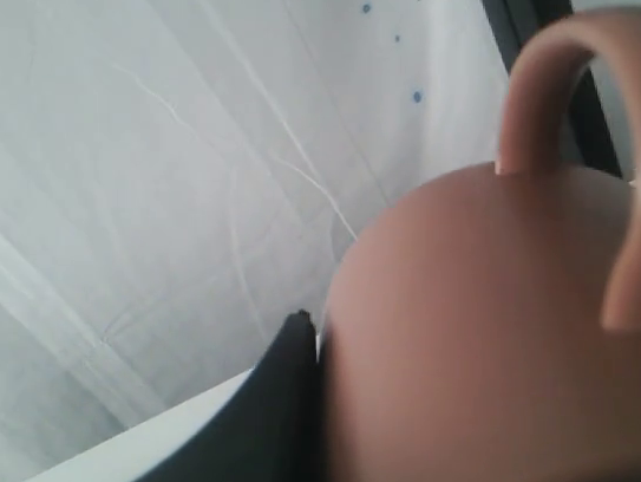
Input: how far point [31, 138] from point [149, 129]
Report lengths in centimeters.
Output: approx. 11.8 cm
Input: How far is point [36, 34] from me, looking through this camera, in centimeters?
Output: approx. 55.6 cm
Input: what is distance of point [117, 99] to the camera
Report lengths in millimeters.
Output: approx. 587 mm
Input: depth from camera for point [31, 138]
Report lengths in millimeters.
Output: approx. 601 mm
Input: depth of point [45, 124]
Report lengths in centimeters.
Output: approx. 59.5 cm
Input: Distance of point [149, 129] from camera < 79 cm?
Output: yes
